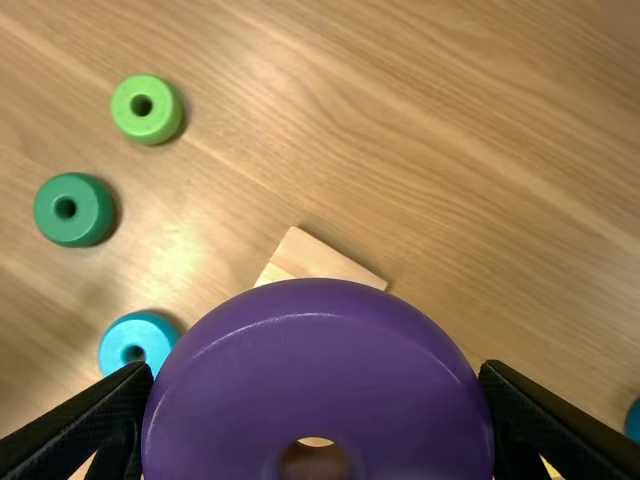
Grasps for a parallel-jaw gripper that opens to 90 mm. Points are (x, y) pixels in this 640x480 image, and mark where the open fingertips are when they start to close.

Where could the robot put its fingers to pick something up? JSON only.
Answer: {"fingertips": [[73, 259], [88, 162]]}

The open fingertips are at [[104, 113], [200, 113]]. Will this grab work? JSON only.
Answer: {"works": true}

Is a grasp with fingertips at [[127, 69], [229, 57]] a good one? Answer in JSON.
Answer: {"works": false, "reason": "misses"}

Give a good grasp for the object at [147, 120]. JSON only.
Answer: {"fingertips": [[123, 149], [181, 77]]}

